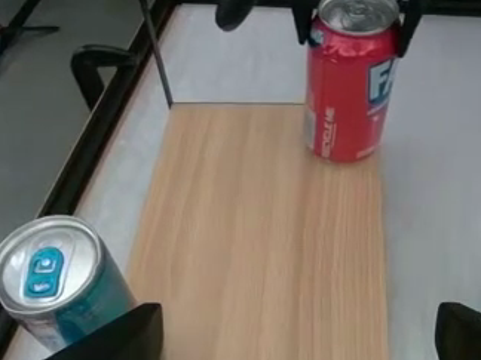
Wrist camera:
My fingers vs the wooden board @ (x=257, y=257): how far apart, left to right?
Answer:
That's 6 millimeters left.
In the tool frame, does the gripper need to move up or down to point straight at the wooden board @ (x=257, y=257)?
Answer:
You'd move down.
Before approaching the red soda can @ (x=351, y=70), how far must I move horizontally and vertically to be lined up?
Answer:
Slide 57 millimeters right and 52 millimeters up.
